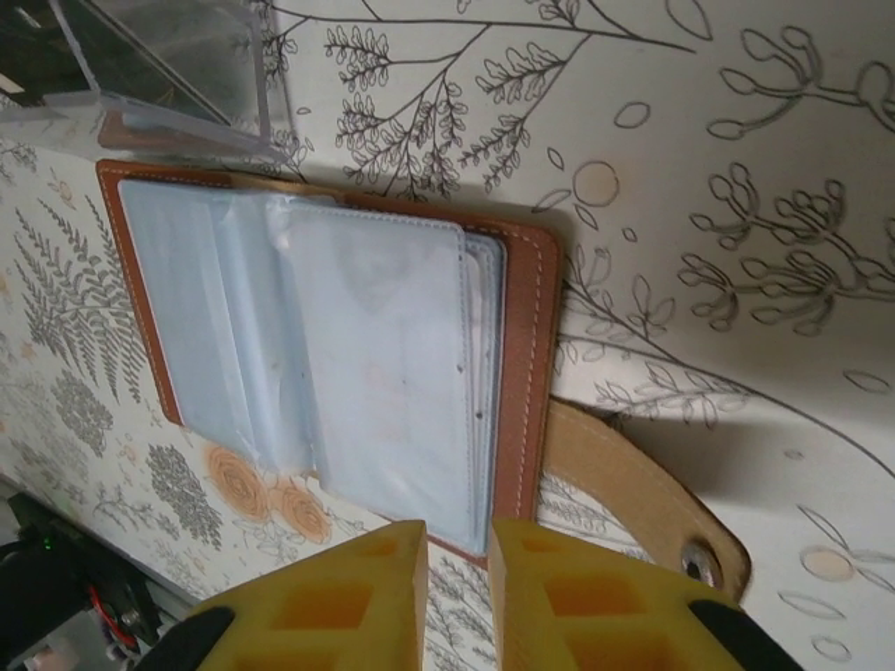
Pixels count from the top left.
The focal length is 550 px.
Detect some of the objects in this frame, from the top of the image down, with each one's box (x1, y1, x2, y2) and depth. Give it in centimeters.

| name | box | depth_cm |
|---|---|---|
| clear plastic box | [0, 0, 288, 161] | 10.3 |
| brown leather card holder | [96, 161, 562, 519] | 11.3 |

